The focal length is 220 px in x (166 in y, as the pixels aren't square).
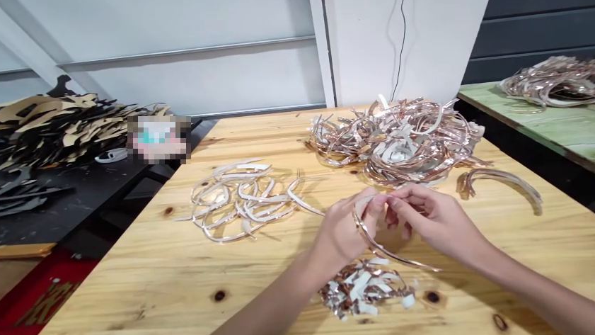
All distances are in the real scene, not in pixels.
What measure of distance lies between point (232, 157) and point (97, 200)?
11.17 inches

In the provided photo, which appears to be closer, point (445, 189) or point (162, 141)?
point (445, 189)

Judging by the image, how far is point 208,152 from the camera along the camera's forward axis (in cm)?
67.1

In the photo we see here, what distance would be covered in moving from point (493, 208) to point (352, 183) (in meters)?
0.242

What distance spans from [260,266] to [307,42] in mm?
736

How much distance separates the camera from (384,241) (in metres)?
0.346

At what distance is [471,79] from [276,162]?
104.3cm

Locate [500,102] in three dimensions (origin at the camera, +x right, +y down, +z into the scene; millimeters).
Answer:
(619, -261, 589)

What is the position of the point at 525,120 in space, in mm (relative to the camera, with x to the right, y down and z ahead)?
(587, -156, 500)

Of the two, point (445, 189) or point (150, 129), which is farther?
point (150, 129)

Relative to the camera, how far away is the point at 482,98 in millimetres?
624

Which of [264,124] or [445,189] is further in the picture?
[264,124]

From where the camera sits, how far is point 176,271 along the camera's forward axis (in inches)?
15.12

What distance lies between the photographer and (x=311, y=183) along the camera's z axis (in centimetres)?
48.2

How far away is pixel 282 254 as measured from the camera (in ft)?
1.224

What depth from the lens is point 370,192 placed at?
0.285 metres

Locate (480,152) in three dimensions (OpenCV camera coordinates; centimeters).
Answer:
(41.2, -4.3, 46.3)

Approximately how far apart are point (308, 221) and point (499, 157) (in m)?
0.443

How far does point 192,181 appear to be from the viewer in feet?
1.831

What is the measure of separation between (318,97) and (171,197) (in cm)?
60.0

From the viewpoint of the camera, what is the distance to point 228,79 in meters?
0.935
